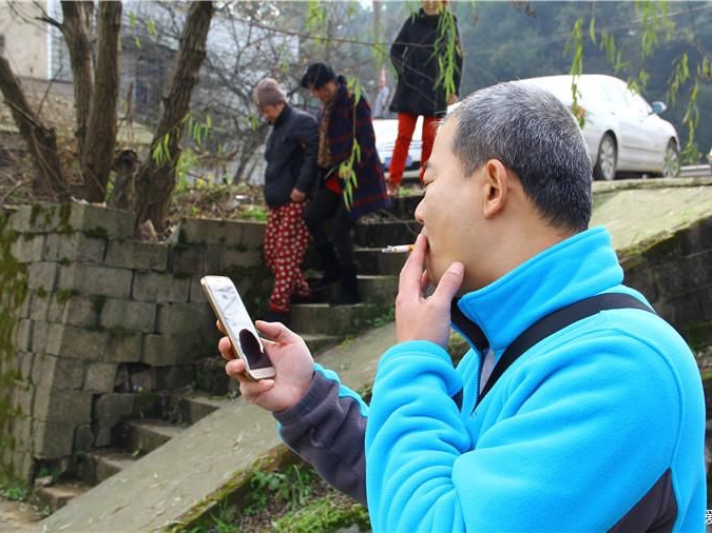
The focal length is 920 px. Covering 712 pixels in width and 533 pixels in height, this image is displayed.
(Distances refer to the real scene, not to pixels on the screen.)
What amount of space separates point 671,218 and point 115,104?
185 inches

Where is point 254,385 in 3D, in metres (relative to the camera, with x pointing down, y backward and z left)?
(0.24, -1.87, 0.20)

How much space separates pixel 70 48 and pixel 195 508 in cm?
492

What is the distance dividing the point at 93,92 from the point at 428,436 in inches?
276

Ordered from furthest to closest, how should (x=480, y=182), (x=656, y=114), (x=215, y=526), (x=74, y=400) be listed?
(x=656, y=114) > (x=74, y=400) > (x=215, y=526) > (x=480, y=182)

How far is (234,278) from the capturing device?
754 centimetres

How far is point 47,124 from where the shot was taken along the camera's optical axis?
8976mm

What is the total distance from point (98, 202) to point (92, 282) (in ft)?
3.67

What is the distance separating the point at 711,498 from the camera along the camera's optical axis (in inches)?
162

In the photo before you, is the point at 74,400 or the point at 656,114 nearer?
the point at 74,400

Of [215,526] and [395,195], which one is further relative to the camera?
[395,195]

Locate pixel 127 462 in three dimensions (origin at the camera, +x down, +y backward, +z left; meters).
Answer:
(1.42, -6.67, 1.65)

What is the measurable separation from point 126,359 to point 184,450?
5.19 feet

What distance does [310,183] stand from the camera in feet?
22.3

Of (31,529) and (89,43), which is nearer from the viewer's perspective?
(31,529)

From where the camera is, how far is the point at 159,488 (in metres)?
5.37

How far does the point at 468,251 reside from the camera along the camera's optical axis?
1.52m

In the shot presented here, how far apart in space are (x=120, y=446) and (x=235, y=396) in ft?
3.60

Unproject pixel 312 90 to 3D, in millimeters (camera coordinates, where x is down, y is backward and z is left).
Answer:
(-1256, -6561, 307)

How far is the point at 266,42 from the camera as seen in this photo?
1642 centimetres

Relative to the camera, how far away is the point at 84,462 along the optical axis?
7.02m

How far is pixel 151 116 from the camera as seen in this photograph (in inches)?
695

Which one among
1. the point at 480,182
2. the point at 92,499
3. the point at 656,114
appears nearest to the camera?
the point at 480,182
